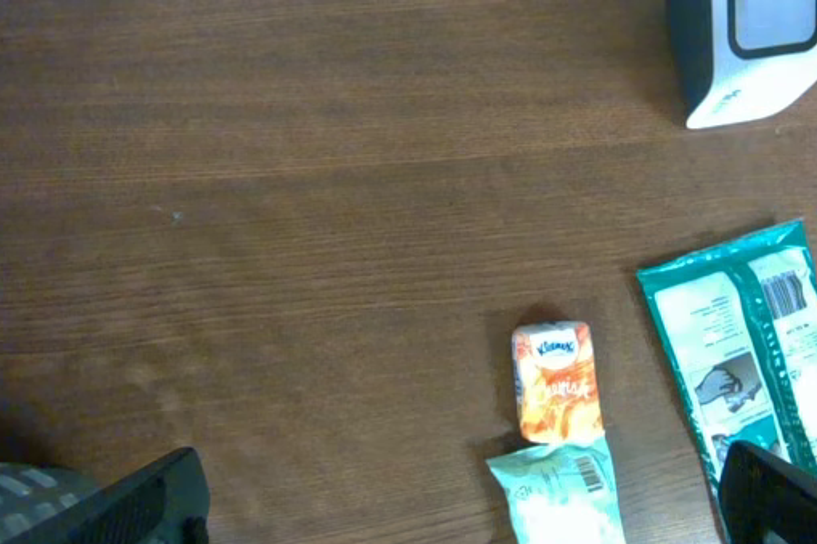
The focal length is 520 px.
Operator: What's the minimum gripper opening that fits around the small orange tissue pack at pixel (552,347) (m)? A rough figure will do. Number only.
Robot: 0.05
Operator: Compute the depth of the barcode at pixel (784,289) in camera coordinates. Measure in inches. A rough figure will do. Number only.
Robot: 15
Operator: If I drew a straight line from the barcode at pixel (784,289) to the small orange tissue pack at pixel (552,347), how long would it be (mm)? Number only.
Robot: 189
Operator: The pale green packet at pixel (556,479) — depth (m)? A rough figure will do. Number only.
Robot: 0.34
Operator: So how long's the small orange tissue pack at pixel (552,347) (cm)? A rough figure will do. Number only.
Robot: 8
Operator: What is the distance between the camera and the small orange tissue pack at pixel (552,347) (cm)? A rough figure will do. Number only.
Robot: 35
